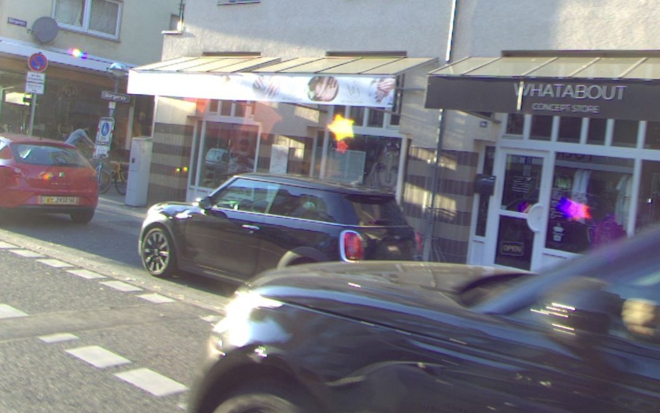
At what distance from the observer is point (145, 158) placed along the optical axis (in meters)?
15.6

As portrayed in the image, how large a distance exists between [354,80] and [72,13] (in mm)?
16812

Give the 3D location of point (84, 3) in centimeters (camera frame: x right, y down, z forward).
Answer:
(-1024, -835, 2766)

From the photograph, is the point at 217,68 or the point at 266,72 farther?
the point at 217,68

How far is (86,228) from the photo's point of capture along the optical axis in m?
11.5

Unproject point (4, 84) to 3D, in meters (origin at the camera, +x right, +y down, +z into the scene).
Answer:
(-10.66, -3.94, 22.20)

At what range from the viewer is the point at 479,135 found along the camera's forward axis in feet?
33.4

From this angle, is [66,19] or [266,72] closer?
[266,72]

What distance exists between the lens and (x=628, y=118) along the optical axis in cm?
731

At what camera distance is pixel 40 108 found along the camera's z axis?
2819 cm

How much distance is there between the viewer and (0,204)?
1067 cm

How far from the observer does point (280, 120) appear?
44.0ft

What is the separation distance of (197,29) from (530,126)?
903 cm

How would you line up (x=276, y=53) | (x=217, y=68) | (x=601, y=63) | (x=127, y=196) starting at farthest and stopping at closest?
(x=127, y=196) → (x=217, y=68) → (x=276, y=53) → (x=601, y=63)

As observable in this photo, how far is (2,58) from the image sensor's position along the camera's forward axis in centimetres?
2214

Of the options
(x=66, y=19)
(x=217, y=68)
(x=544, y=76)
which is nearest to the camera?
(x=544, y=76)

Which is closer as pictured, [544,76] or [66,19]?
[544,76]

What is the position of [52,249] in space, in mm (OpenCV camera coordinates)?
(-3786, 564, 9227)

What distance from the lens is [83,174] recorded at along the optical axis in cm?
1138

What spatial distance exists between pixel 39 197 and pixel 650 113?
9.47m

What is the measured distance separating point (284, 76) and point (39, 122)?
65.5 feet

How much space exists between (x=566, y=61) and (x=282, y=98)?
5.14 metres

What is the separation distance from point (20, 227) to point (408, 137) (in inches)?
266
